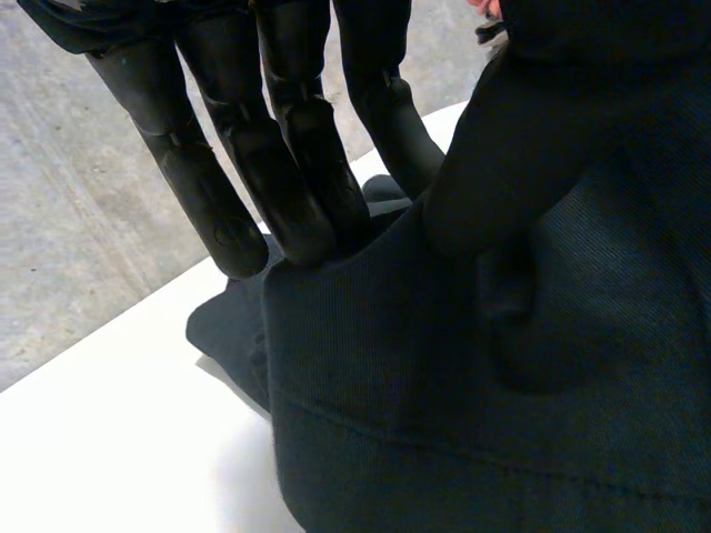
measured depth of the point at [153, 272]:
52.6 cm.
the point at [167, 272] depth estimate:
53.6 cm.
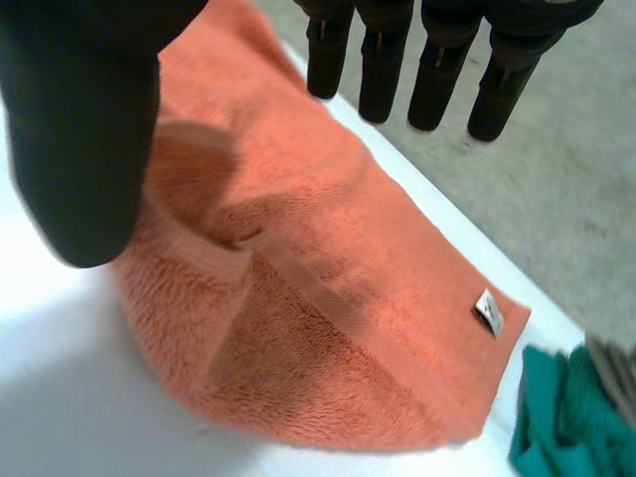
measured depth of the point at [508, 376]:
29.6 cm.
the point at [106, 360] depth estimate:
12.9 cm.
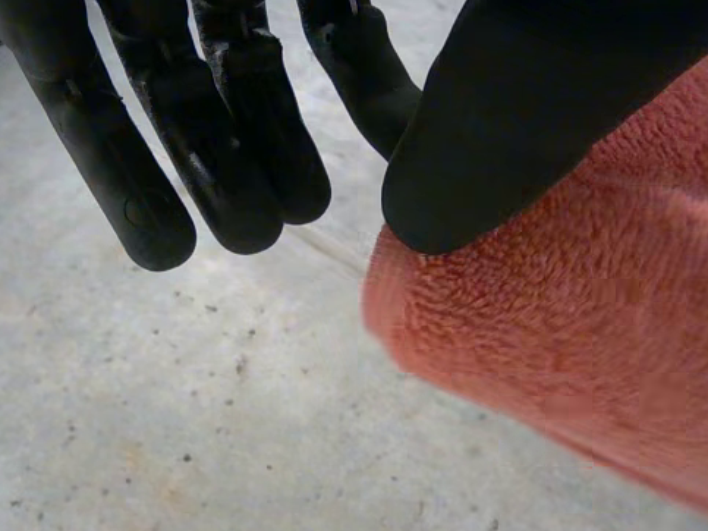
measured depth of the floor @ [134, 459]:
56.4 cm.
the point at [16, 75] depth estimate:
106.4 cm.
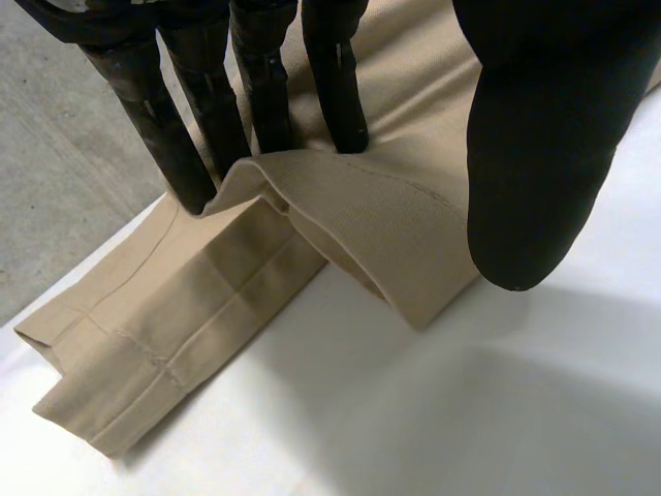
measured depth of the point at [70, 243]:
53.4 cm.
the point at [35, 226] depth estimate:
50.9 cm.
